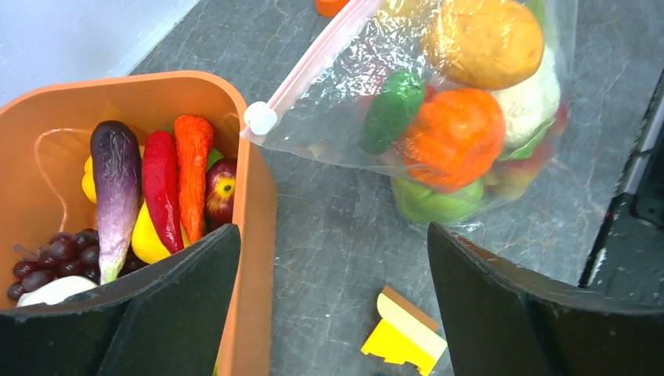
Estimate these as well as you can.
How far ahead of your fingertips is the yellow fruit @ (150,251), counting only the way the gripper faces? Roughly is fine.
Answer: I'd say 9 cm.
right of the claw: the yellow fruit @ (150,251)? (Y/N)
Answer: N.
